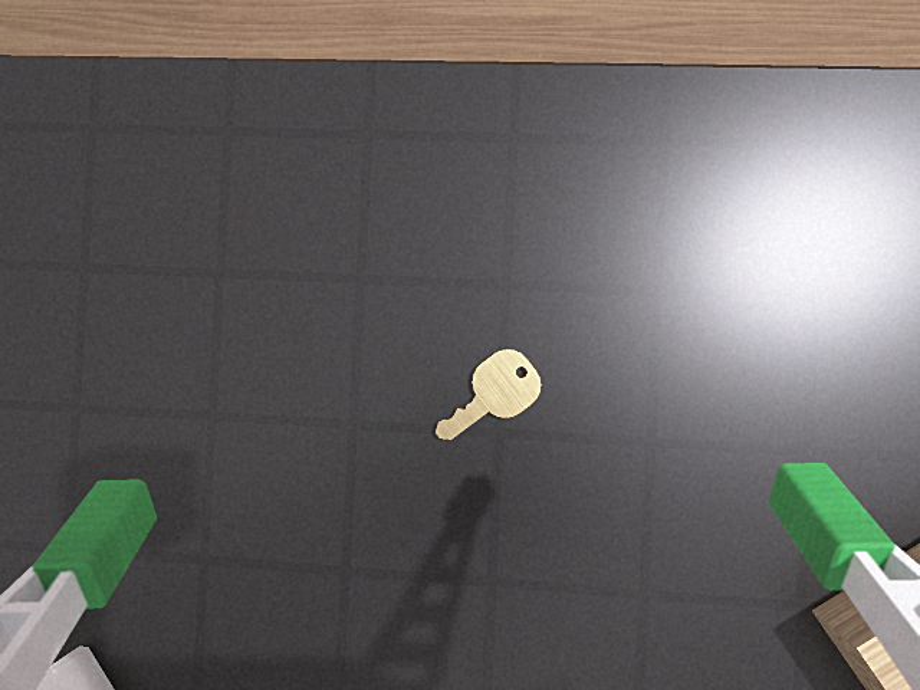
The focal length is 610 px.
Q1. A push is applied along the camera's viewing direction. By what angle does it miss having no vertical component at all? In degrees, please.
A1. Approximately 86°.

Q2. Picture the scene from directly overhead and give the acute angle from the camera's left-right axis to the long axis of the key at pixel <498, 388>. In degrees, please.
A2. Approximately 37°.

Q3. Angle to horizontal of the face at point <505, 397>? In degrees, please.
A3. Approximately 0°.

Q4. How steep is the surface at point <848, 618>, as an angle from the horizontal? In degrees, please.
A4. Approximately 90°.

